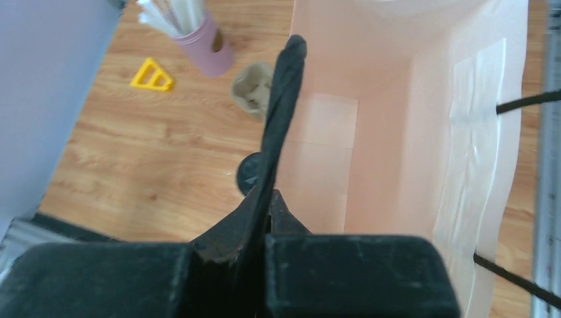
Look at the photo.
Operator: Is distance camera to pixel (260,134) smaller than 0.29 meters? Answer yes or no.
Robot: no
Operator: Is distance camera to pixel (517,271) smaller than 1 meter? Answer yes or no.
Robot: yes
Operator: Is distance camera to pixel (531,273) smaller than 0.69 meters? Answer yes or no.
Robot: yes
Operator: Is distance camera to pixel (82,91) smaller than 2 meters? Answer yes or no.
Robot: yes
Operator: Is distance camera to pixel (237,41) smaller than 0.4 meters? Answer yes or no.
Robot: no
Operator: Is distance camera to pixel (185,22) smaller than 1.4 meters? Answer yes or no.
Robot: yes
